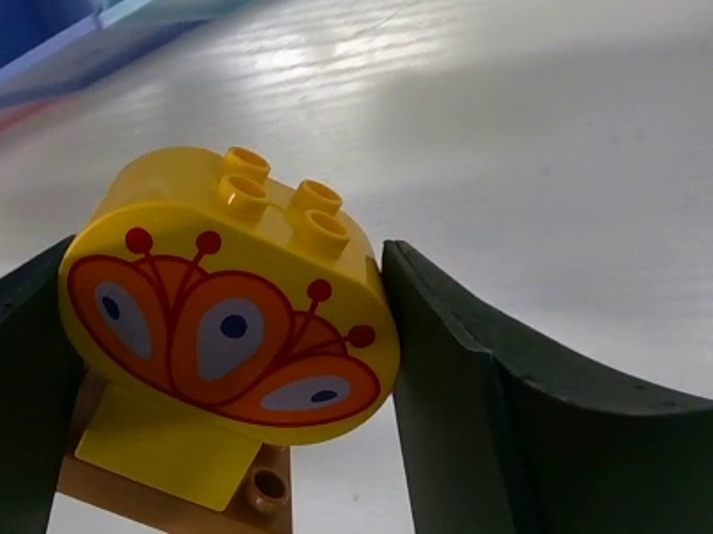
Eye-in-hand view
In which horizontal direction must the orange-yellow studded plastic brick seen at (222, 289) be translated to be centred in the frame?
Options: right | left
right
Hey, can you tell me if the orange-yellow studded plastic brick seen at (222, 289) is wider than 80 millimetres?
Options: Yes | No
No
